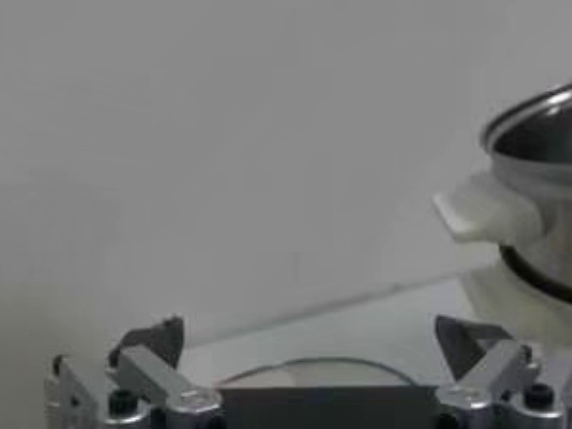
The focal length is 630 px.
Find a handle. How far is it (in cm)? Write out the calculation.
Pixel: (487, 212)
Opposite edges: (451, 235), (524, 196)
Apparent span = sqrt((524 - 451)^2 + (235 - 196)^2) = 83 px
True span: about 4.2 cm
Depth = focal length * true span / apparent span = 630 * 4.2 / 83 = 31.9 cm
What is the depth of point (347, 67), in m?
0.681
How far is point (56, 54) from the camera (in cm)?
68.4
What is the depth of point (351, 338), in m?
0.657
